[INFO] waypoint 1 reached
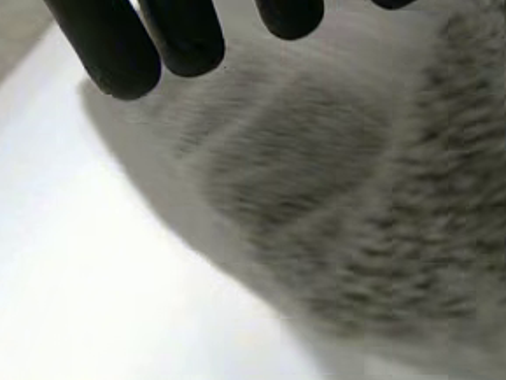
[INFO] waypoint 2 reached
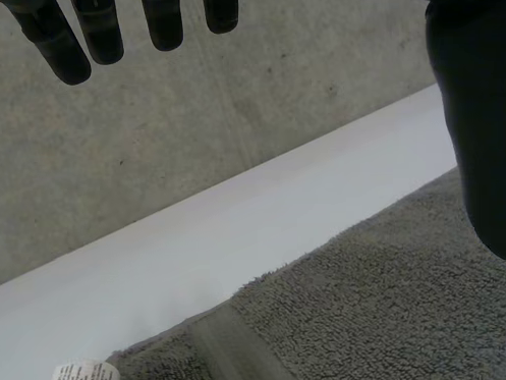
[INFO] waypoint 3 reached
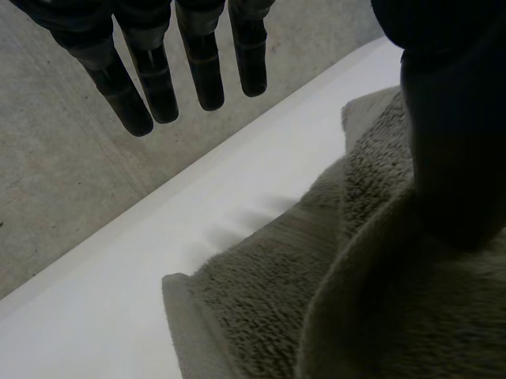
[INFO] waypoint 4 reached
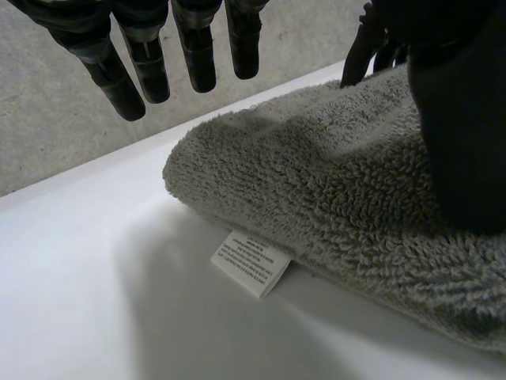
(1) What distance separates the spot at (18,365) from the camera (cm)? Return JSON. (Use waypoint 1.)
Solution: {"value_cm": 31.8}
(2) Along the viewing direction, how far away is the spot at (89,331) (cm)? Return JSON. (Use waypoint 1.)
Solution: {"value_cm": 29.3}
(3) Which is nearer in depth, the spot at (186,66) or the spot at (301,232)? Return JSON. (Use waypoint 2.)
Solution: {"value": "spot at (301,232)"}
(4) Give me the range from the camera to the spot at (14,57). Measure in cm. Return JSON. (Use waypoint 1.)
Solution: {"value_cm": 65.2}
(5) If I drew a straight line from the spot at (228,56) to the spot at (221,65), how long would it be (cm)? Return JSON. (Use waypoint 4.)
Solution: {"value_cm": 2.6}
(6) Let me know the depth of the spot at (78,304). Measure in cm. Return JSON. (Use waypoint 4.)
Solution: {"value_cm": 24.2}
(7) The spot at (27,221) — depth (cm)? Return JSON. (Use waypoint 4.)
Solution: {"value_cm": 39.6}
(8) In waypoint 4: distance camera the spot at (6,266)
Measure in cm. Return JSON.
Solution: {"value_cm": 31.4}
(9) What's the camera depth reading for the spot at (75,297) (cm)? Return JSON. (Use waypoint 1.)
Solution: {"value_cm": 31.7}
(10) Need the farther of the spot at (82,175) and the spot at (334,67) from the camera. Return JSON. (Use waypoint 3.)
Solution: {"value": "spot at (334,67)"}
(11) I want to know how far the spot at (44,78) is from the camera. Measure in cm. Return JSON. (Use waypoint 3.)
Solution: {"value_cm": 50.8}
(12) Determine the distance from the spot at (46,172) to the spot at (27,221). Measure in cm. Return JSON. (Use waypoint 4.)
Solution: {"value_cm": 20.3}
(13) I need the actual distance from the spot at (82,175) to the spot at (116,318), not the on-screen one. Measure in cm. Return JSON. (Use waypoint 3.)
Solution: {"value_cm": 36.3}
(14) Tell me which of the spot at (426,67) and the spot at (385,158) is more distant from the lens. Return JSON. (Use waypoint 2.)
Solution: {"value": "spot at (426,67)"}
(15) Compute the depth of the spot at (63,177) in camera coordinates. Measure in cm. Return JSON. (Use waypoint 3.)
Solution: {"value_cm": 53.4}
